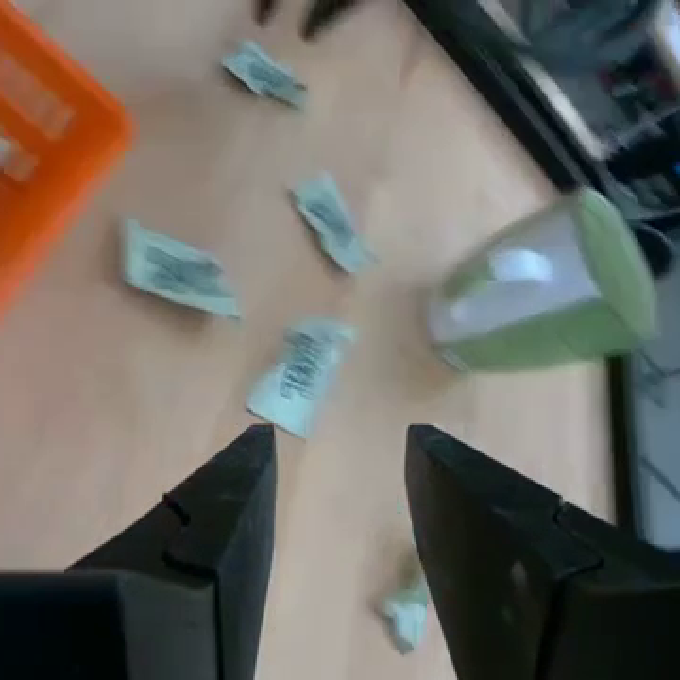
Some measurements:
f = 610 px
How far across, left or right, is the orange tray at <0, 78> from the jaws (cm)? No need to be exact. Roughly 9 centimetres to the left for the orange tray at <0, 78>.
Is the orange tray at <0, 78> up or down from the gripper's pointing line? To aim directly at the orange tray at <0, 78>, the end effector must shift, in its own frame, up.
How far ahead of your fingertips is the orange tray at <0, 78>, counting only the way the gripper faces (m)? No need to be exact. About 0.10 metres, forward only.
